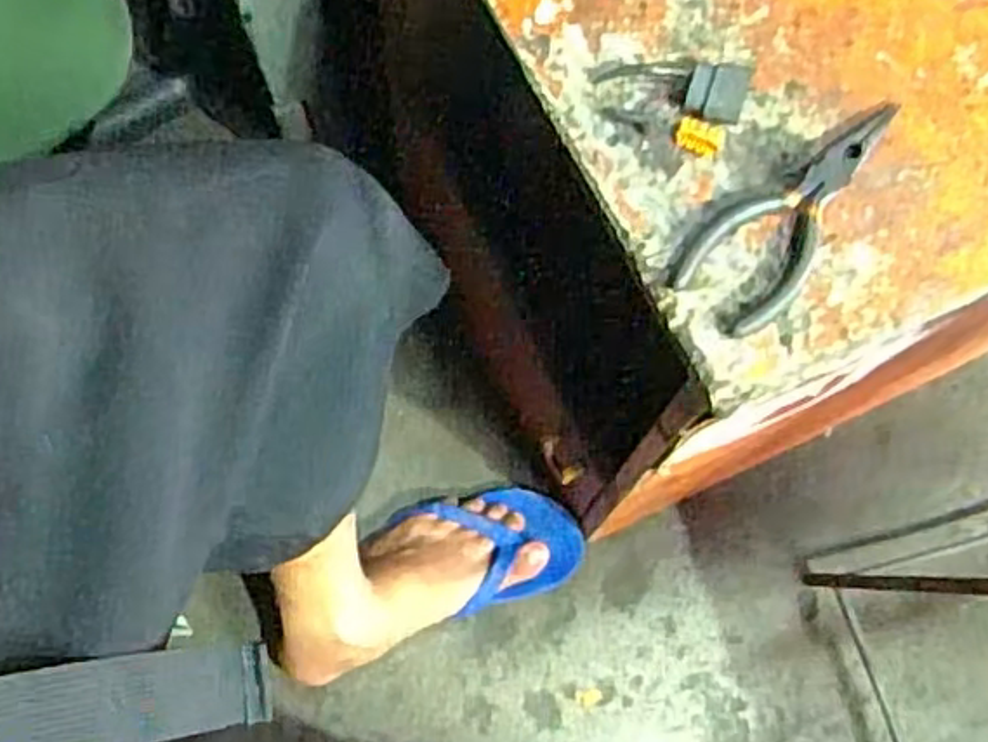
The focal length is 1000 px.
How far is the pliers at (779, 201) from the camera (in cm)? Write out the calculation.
Edges: (893, 105), (724, 333)
Physical span parallel to the image plane ≈ 13.7 cm
Span in pixels = √((893 - 724)² + (333 - 105)²) = 284 px
Depth = focal length · physical span / span in pixels = 1000 · 13.7 / 284 = 48.2 cm
